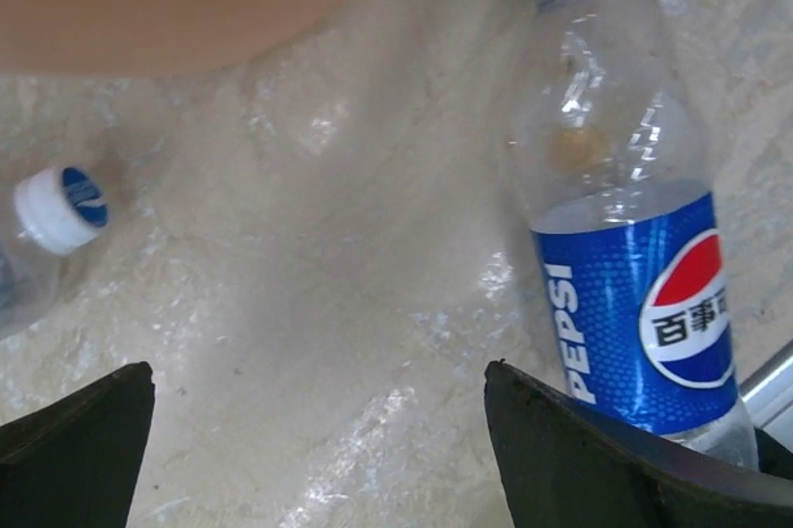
the blue-capped bottle at (608, 138) depth from viewpoint: 17 cm
the blue-capped bottle at (608, 138) left-right relation to gripper: Right
